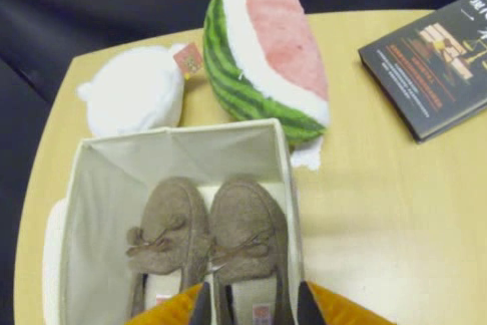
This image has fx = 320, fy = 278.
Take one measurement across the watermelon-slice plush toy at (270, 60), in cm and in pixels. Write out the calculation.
Real span ≈ 13.6 cm
Opposite edges: (208, 77), (318, 48)
Span in pixels = √((318 − 208)² + (77 − 48)²) = 114 px
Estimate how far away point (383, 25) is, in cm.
52.8
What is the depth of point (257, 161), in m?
0.303
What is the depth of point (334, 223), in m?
0.357
